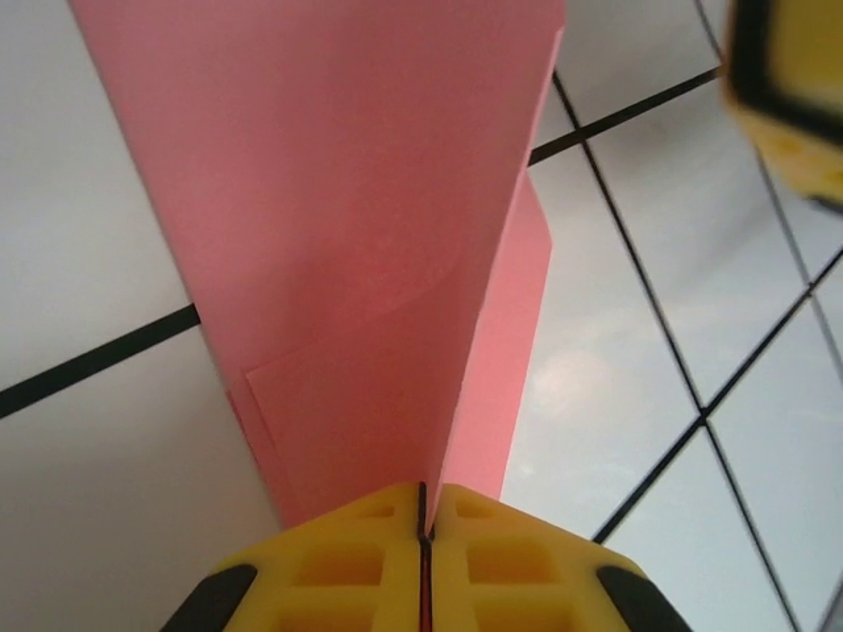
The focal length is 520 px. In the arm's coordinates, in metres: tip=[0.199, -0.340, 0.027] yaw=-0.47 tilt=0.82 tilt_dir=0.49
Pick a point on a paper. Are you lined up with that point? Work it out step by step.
Paper: pixel (356, 250)
Where the gripper would land, going straight down: (376, 494)
Gap right in the image ≈ -0.006 m
Gap up in the image ≈ 0.053 m
Image right, in the arm's axes = (cos(yaw), sin(yaw)) = (cos(-0.47), sin(-0.47)) = (0.892, -0.453)
Image up, in the arm's axes = (-sin(yaw), cos(yaw)) = (0.453, 0.892)
Move = gap right × image right + gap up × image up = -0.006 × (0.892, -0.453) + 0.053 × (0.453, 0.892) = (0.019, 0.050) m
Goal = tip + move = (0.199, -0.340) + (0.019, 0.050) = (0.218, -0.290) m
Distance to move = √(0.019² + 0.050²) = 0.053 m
Lined up (within 0.02 m)? 0.053 ≥ 0.02, so no
